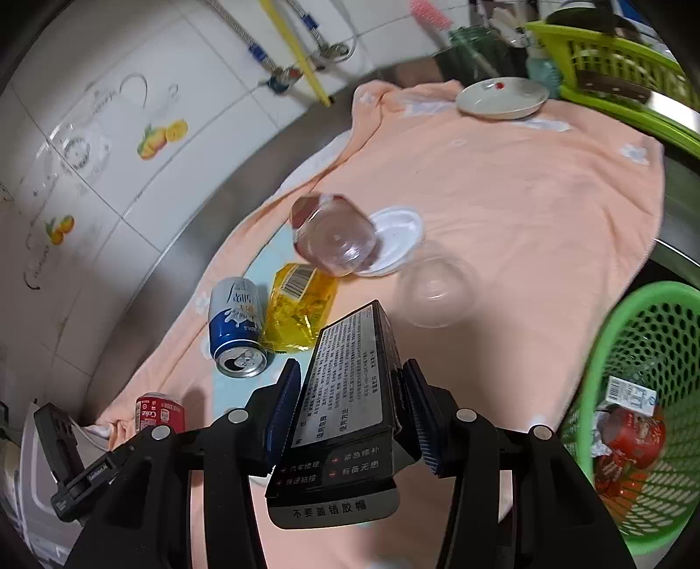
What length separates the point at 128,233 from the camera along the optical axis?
34.5 centimetres

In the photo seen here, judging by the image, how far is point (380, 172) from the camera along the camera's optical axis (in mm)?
382

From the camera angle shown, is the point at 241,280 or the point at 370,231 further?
the point at 241,280

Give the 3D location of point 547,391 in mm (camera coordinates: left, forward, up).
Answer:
(-138, 141, -65)

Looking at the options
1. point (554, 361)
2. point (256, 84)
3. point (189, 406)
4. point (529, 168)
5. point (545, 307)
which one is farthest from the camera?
point (256, 84)

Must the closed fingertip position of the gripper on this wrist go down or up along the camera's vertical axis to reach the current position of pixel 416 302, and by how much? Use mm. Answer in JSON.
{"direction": "up", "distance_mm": 33}

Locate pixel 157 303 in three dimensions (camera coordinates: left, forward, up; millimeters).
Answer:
(351, 404, -11)

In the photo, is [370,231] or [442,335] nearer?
[442,335]

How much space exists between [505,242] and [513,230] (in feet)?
0.06

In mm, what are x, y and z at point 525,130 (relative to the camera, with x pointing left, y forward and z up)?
(-263, 279, 250)

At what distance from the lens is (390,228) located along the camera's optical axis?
0.923ft

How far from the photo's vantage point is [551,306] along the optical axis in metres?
0.17

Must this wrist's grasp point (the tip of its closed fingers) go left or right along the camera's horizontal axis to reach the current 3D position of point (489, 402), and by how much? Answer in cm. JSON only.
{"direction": "right", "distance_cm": 9.7}

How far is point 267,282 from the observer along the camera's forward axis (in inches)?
14.62

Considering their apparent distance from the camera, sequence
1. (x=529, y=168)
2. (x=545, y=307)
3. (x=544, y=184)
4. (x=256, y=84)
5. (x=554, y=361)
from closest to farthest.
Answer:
(x=554, y=361) < (x=545, y=307) < (x=544, y=184) < (x=529, y=168) < (x=256, y=84)

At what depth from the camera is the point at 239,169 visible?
1.382 ft

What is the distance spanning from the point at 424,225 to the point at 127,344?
0.54 m

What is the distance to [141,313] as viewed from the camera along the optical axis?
389mm

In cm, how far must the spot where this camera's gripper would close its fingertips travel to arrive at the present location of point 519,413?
12.3

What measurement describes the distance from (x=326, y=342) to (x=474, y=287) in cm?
14.2

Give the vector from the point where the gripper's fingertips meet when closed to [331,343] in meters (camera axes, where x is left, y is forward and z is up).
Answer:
(0.010, 0.007, 0.013)

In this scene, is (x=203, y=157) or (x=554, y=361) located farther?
(x=203, y=157)

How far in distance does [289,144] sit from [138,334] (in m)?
0.47

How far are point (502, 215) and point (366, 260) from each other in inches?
5.94

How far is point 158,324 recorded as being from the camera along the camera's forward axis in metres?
0.42

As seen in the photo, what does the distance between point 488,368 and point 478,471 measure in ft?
0.46

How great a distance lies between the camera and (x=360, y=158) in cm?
44.2
